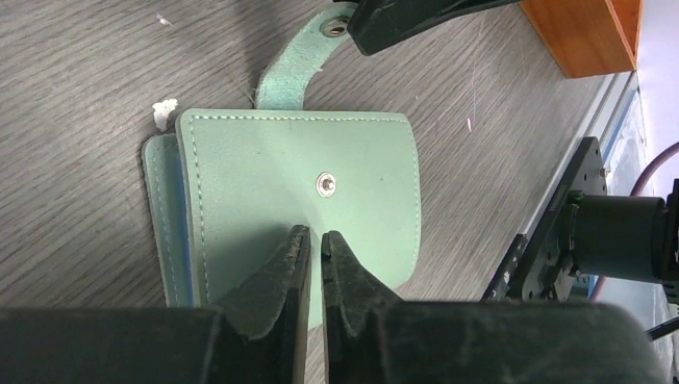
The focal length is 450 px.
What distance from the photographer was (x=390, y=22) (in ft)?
0.39

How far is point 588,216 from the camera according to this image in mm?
341

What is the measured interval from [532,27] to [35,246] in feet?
1.10

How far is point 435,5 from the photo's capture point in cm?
12.0

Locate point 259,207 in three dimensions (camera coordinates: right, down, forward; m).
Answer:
(-0.025, 0.005, 0.138)

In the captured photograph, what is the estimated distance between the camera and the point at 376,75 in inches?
7.97

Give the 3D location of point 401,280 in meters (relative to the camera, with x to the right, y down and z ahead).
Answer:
(0.027, 0.038, 0.197)

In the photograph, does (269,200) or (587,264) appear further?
(587,264)

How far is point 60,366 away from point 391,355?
0.02m

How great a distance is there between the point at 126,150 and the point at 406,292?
149 millimetres

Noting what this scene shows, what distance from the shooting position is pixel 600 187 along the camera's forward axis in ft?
1.38

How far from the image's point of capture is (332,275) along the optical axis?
0.10 meters

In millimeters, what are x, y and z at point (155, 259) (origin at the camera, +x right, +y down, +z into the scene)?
(-54, 20, 131)

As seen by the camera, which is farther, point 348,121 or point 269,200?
point 348,121

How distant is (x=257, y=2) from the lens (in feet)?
0.51

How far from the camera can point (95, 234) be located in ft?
0.39

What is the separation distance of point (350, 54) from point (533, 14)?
0.638 ft

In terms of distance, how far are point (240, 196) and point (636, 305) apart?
584 mm

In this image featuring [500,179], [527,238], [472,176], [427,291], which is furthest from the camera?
[527,238]

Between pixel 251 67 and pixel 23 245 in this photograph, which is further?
pixel 251 67

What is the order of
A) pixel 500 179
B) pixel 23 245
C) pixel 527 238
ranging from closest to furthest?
pixel 23 245 < pixel 500 179 < pixel 527 238

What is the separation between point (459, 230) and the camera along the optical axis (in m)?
0.26

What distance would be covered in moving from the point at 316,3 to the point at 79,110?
0.326 feet
